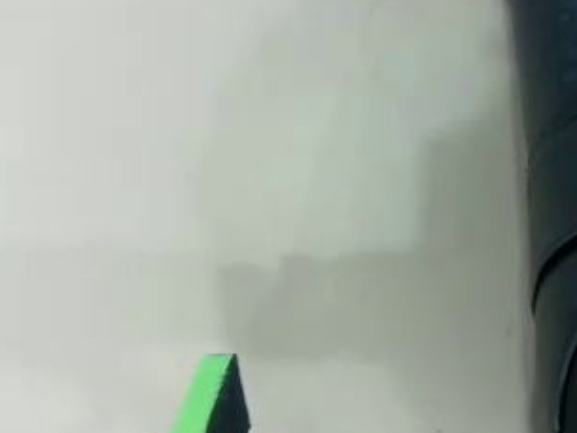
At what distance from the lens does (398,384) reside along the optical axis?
20.8cm

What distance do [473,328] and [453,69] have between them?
78 millimetres

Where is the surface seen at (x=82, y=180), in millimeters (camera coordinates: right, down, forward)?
(-65, -10, 208)

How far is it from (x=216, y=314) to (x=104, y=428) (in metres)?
0.065

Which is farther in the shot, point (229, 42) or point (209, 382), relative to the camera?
point (229, 42)

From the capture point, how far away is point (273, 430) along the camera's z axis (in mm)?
219

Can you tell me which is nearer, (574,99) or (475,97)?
(574,99)

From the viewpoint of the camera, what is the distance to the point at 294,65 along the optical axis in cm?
18.8

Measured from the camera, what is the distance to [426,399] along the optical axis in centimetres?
20.8

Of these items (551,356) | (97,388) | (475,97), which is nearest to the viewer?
(551,356)

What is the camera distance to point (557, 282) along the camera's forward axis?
0.377 feet

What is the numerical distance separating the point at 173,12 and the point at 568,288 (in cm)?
13.5

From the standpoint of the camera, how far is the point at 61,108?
0.667 ft

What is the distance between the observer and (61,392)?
0.753 ft

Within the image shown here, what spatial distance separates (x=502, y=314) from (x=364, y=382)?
1.89 inches

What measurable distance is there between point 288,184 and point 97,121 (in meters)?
0.062

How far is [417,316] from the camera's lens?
0.659ft

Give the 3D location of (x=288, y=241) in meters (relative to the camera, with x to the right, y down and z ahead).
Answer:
(0.000, 0.007, 0.201)

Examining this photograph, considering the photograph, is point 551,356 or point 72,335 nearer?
point 551,356

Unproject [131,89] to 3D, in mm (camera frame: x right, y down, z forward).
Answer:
(-47, -37, 198)

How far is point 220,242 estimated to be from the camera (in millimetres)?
205

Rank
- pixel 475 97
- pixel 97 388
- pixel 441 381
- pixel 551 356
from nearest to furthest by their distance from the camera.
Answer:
pixel 551 356
pixel 475 97
pixel 441 381
pixel 97 388

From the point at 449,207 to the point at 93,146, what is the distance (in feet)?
0.355
